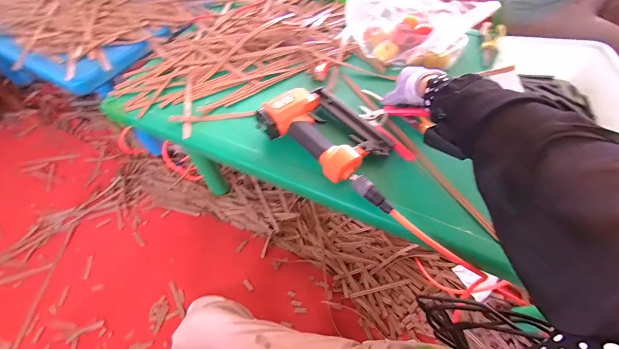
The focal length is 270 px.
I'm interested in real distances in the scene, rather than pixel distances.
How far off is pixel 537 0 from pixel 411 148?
0.988m

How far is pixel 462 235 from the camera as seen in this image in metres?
0.423

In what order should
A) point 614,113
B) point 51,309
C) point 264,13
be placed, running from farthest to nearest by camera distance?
point 51,309, point 264,13, point 614,113

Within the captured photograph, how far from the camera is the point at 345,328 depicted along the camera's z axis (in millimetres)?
760

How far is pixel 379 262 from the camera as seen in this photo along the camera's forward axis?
2.804 feet

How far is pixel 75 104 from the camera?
1.172m

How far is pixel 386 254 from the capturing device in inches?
34.61

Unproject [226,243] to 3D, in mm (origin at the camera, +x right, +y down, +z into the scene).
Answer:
(-272, 227, 899)

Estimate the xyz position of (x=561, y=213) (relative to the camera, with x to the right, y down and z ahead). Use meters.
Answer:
(0.195, 0.030, 0.211)

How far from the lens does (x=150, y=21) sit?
0.691m

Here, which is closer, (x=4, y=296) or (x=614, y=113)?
(x=614, y=113)

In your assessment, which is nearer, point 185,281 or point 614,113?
point 614,113

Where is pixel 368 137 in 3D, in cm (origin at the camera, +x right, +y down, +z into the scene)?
(10.8, -6.6, 49.5)

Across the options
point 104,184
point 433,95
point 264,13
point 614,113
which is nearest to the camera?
point 433,95

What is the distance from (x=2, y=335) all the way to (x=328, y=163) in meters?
1.060

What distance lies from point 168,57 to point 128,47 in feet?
0.357

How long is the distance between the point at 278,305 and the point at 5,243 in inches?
37.27

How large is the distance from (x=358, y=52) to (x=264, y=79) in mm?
227

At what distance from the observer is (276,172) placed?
0.504 m

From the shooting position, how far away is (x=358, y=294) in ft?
2.657

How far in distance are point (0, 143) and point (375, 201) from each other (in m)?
1.571

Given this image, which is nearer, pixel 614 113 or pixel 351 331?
pixel 614 113

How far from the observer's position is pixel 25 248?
2.988ft
